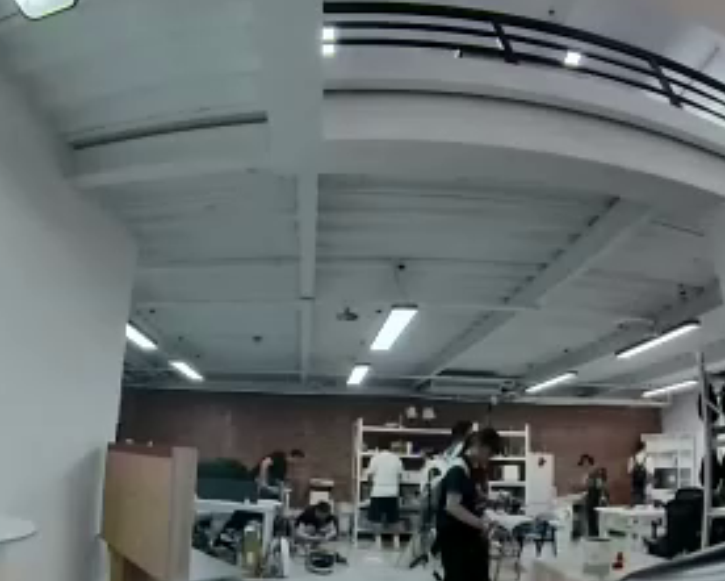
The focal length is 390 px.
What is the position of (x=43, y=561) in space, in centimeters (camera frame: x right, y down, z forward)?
(-140.6, 122.5, 112.4)

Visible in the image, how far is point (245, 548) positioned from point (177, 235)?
298.9 centimetres

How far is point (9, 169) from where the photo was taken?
1231mm

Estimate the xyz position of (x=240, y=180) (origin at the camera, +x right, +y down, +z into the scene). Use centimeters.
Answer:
(-64.9, -64.2, 220.5)

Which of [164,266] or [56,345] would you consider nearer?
[56,345]

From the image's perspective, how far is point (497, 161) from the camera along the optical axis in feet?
6.285

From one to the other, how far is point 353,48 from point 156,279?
2.430 m

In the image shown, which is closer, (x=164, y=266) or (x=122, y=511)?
(x=122, y=511)

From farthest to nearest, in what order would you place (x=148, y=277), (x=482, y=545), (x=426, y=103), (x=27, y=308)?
1. (x=148, y=277)
2. (x=482, y=545)
3. (x=426, y=103)
4. (x=27, y=308)

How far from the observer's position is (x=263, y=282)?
3405 millimetres

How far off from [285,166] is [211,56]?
0.568 m

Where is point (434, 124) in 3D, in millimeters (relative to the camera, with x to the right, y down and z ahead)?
(329, -709, 1809)

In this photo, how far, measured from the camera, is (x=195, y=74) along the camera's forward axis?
1556mm

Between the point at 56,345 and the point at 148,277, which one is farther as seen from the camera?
the point at 148,277

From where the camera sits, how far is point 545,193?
99.33 inches

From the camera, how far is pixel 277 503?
3.711m

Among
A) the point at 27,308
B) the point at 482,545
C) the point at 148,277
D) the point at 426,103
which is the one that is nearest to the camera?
the point at 27,308

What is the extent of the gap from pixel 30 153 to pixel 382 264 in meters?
2.498

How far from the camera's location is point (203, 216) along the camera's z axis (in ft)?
8.148

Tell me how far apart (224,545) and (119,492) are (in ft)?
8.533

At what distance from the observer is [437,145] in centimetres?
181.7

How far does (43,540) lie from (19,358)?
902 mm

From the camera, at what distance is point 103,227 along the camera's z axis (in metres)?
2.059
